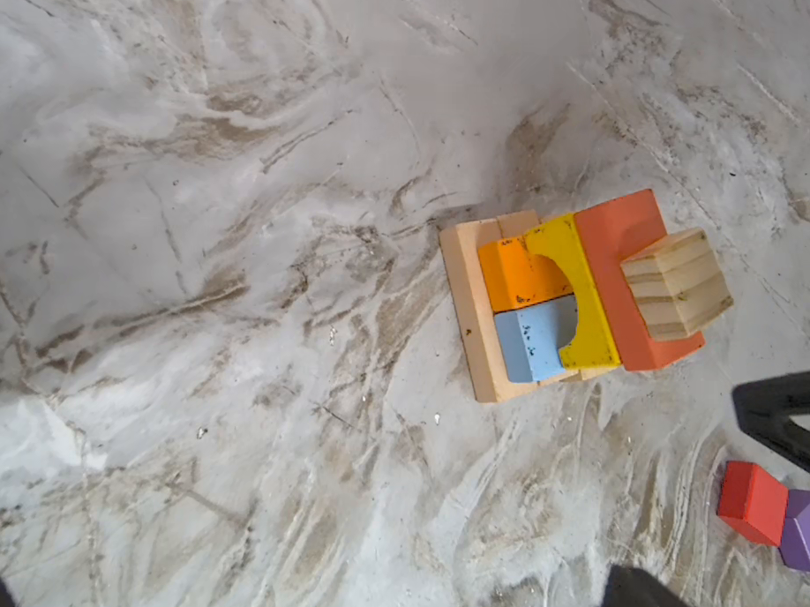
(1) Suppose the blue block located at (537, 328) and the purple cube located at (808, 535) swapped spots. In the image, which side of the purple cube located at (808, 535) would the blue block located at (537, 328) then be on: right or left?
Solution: right
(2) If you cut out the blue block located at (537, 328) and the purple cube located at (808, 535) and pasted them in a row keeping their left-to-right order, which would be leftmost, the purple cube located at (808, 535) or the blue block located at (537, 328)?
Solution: the blue block
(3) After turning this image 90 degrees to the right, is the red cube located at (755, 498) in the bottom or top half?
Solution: bottom
